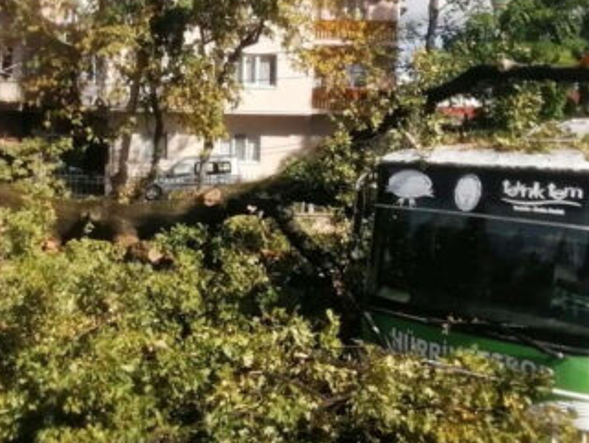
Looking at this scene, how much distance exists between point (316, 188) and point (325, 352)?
4.12m

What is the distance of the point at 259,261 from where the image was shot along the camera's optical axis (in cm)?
871

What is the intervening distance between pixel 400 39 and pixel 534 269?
57.6 ft

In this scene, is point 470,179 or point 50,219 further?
point 50,219

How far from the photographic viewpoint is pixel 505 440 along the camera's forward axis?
189 inches

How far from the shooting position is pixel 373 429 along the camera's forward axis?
16.6 feet

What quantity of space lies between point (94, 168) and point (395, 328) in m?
27.5

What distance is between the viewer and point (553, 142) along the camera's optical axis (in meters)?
6.05

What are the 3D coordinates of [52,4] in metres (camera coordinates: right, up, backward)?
(-5.22, 4.65, -19.56)

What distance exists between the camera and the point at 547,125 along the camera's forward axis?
6.68 meters

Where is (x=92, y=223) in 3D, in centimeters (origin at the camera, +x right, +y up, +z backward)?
(-247, -2, -1105)

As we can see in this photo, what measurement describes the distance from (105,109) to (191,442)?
1306 centimetres

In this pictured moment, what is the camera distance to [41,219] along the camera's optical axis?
951cm

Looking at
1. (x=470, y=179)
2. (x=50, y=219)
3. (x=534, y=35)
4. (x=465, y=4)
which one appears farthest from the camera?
(x=465, y=4)

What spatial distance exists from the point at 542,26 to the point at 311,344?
14928 millimetres

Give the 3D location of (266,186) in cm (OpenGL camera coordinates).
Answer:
(-30, 37, -985)

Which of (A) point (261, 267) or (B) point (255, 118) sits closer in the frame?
(A) point (261, 267)

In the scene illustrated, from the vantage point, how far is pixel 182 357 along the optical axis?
17.5 feet

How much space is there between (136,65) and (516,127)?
1056 cm

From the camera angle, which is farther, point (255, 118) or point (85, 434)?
point (255, 118)

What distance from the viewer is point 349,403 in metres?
5.14

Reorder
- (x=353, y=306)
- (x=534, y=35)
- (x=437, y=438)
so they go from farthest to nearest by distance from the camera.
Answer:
(x=534, y=35)
(x=353, y=306)
(x=437, y=438)

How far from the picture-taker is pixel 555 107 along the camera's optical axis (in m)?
9.93
